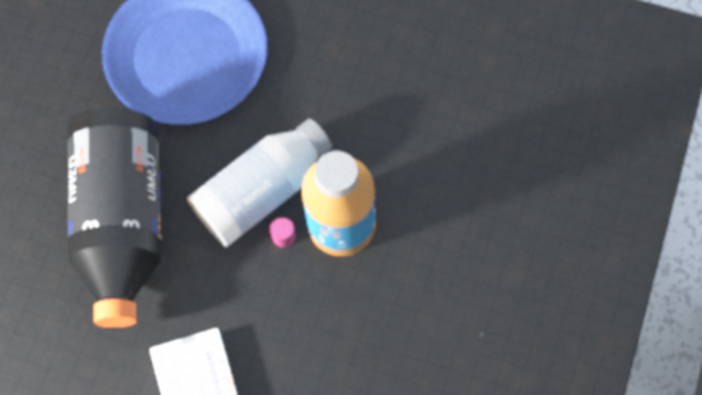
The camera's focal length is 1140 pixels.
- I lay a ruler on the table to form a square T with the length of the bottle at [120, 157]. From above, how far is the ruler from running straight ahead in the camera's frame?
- 86°
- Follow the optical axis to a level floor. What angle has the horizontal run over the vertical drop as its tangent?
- 21°
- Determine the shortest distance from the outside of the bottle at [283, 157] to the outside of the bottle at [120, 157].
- 0.8 inches
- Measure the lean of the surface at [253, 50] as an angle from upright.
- 62°
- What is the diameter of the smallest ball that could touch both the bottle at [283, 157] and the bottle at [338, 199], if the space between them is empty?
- 0.5 inches
